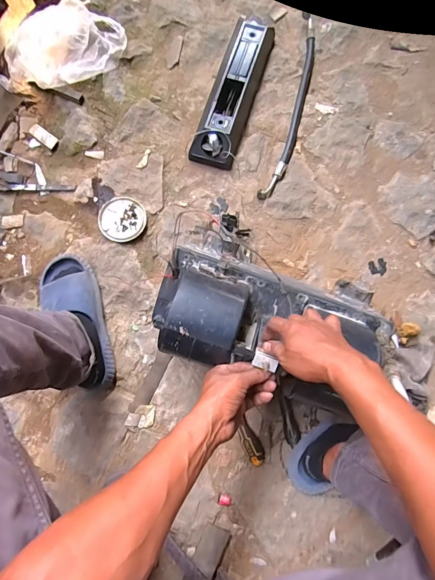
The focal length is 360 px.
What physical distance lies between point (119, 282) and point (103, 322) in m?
0.092

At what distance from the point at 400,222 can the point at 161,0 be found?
2.688 ft

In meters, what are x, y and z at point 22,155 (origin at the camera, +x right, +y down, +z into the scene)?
(-0.467, -0.322, 0.866)

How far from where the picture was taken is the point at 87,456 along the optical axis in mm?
727

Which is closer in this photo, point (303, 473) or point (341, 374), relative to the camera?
point (341, 374)

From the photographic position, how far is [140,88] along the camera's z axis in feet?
2.901

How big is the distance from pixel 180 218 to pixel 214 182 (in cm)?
12.1

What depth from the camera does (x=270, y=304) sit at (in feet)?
2.032

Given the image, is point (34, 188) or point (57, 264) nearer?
point (57, 264)

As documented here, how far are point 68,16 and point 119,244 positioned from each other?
53.4 centimetres

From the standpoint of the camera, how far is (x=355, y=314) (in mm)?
607

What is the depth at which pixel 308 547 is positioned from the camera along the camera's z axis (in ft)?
2.297

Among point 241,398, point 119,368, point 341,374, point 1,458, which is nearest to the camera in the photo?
point 1,458

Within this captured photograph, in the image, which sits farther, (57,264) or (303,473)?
(57,264)

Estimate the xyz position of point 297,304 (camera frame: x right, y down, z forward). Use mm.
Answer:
(135, 25, 609)

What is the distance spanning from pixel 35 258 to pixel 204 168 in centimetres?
43.8

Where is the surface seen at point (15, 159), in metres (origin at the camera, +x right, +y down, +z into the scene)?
(-0.482, -0.312, 0.865)

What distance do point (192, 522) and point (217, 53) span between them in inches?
41.30

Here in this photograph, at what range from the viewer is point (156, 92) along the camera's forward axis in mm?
885

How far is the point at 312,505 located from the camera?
2.304ft

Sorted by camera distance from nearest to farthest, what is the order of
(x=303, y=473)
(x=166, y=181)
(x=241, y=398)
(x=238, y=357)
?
(x=241, y=398) → (x=238, y=357) → (x=303, y=473) → (x=166, y=181)

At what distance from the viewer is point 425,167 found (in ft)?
2.799

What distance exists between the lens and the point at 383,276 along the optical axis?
31.96 inches
